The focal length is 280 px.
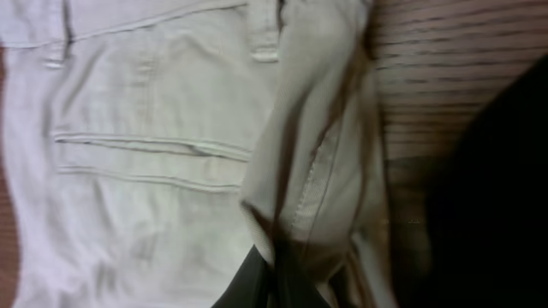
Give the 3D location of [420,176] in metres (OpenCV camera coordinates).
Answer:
(0.061, 0.010, 0.112)

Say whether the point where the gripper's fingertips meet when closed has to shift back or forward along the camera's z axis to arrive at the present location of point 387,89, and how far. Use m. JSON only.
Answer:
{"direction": "forward", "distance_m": 0.020}

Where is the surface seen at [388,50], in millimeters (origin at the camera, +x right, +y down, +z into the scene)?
(47, -42, 112)

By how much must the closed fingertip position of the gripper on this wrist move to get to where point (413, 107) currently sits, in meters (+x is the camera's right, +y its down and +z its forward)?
(0.057, -0.053, 0.016)

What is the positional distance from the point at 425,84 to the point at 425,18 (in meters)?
0.025

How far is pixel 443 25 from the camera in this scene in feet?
0.340

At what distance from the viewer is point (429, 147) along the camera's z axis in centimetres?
11.0

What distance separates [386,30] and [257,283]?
0.106m

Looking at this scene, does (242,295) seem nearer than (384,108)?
Yes

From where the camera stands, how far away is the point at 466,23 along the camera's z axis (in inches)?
3.97

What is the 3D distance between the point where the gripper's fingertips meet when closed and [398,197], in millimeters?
60

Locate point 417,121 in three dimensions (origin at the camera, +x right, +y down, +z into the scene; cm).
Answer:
(5.8, -1.3, 11.1)

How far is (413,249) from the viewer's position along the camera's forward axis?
11.6 cm

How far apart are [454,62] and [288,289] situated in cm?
10.1

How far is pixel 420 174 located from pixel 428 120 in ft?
0.072

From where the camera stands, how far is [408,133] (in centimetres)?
11.3

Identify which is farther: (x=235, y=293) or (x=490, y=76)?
(x=490, y=76)

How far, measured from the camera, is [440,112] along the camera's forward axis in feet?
0.351

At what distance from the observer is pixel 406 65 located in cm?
11.0

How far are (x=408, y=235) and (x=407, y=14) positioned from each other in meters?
0.090

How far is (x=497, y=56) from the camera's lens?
9.8cm

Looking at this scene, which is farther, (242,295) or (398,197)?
(398,197)

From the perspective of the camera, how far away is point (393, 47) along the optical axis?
0.366 feet
